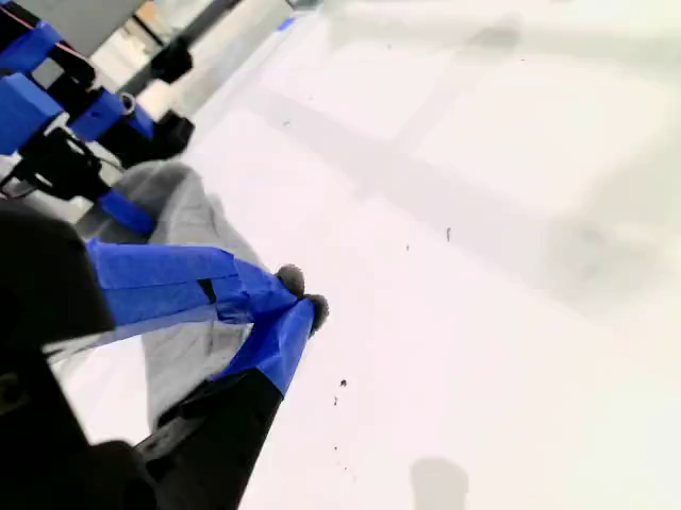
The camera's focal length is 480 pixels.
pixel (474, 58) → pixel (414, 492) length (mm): 249
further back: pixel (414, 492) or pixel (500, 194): pixel (500, 194)
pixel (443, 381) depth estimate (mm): 189
